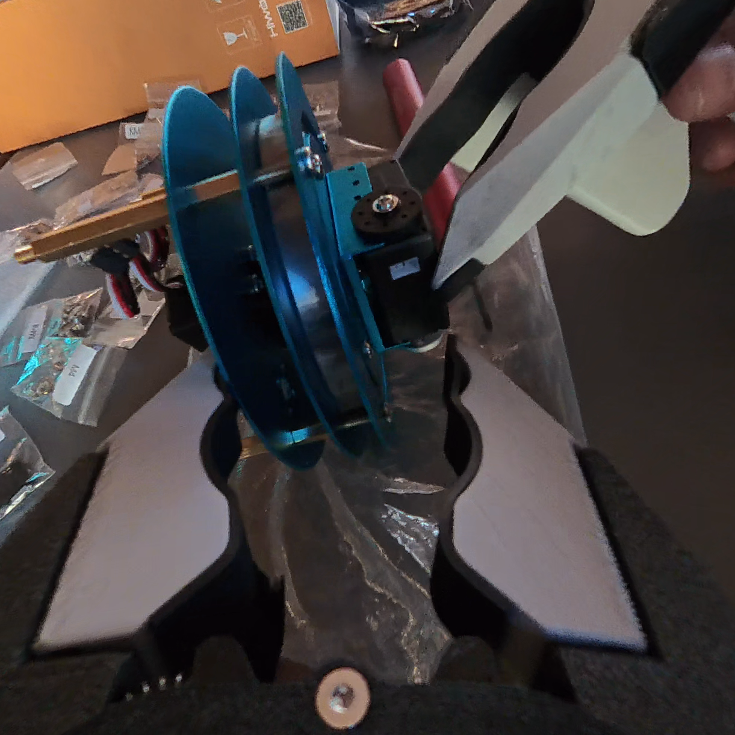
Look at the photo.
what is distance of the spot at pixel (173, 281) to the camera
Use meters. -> 0.139 m
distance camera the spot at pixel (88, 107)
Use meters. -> 0.363 m
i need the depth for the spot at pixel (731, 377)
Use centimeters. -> 17.6 cm
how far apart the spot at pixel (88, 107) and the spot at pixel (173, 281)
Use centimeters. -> 31.9 cm
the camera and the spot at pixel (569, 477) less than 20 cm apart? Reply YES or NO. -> YES
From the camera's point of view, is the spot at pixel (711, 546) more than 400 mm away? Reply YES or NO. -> NO
